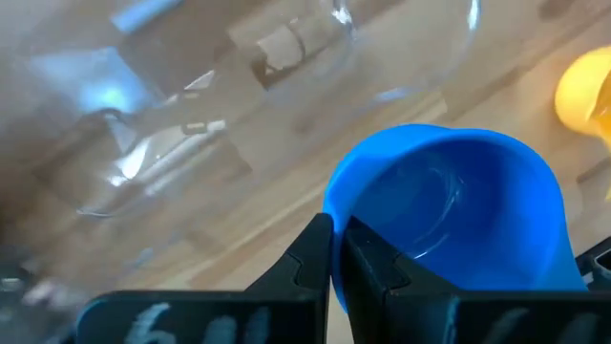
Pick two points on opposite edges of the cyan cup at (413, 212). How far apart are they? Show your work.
Actual span ≈ 7.5 cm
Edge pixels: (333, 218), (562, 202)
Span in pixels = sqrt((562 - 333)^2 + (218 - 202)^2) = 230 px
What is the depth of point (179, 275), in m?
0.248
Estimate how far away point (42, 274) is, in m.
0.226
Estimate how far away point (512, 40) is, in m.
0.236
